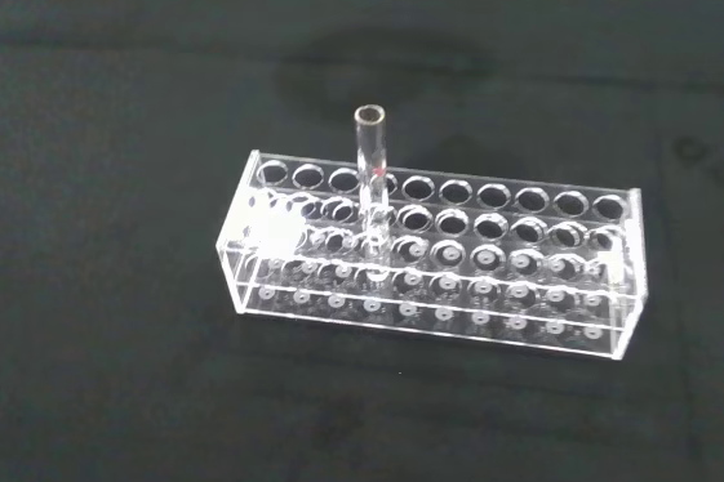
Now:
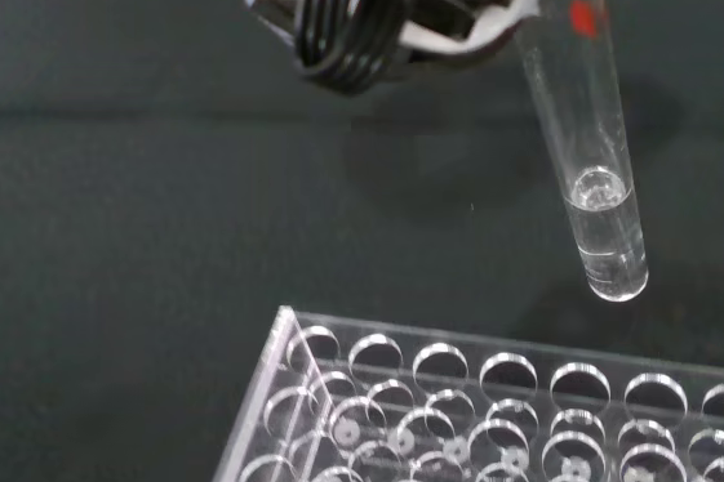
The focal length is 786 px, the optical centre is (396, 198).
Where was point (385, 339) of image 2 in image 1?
[313, 166]
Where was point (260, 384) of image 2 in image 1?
[243, 186]
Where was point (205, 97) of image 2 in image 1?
[173, 38]
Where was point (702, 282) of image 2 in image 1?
[497, 157]
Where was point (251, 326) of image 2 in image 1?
[219, 181]
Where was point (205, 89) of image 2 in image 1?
[172, 33]
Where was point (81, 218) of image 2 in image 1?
[90, 115]
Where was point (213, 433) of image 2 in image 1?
[199, 239]
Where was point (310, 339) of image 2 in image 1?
[267, 168]
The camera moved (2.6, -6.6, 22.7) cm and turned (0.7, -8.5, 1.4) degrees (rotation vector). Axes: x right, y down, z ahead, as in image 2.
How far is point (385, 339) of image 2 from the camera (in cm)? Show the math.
In image 1: (313, 166)
Lens distortion: small
With the camera's turn undone = (313, 166) rotated by (-0.7, 8.5, -1.4) degrees = (429, 176)
Parallax in y = 176 - 339 = -163 px
Pixels from centre = 176 - 198 = -22 px
Depth = (focal length * move down - pixels from centre * move ahead) / parallax = (786 * (-6.6) - (-22) * 22.7) / (-163) = (-5187.6 - (-499.4)) / (-163) = -4688.2 / (-163) = 28.8 cm
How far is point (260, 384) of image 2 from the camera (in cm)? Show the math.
In image 1: (243, 186)
Lens distortion: small
With the camera's turn undone = (243, 186) rotated by (-0.7, 8.5, -1.4) degrees = (361, 198)
Parallax in y = 198 - 384 = -186 px
Pixels from centre = 198 - 198 = 0 px
Depth = (focal length * move down - pixels from centre * move ahead) / parallax = (786 * (-6.6) - 0 * 22.7) / (-186) = (-5187.6 - 0) / (-186) = -5187.6 / (-186) = 27.9 cm
